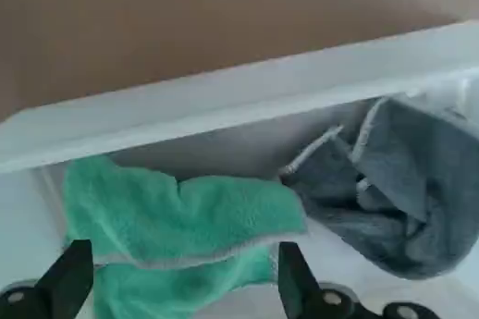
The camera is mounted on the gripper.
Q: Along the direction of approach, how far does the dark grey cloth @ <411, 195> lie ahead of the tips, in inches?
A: approximately 3.2 in
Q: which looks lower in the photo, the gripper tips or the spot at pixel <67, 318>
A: the spot at pixel <67, 318>
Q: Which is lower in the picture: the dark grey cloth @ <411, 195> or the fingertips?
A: the fingertips
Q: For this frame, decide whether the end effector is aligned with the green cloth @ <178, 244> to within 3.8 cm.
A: yes
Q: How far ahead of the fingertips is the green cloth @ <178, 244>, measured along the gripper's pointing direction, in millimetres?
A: approximately 38 mm
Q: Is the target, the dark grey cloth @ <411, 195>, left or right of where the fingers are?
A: right
